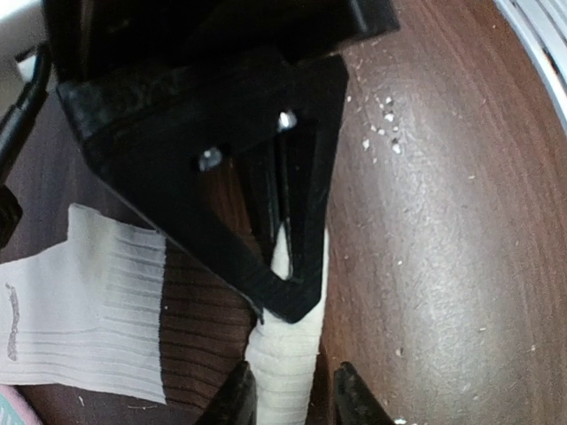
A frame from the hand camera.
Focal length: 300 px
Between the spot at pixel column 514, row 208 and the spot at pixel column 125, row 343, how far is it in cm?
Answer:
18.5 cm
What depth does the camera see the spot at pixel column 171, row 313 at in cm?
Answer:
11.4 cm
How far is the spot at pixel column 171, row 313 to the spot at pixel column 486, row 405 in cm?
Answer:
14.5 cm
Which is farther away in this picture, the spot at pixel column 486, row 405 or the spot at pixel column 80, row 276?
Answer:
the spot at pixel column 80, row 276
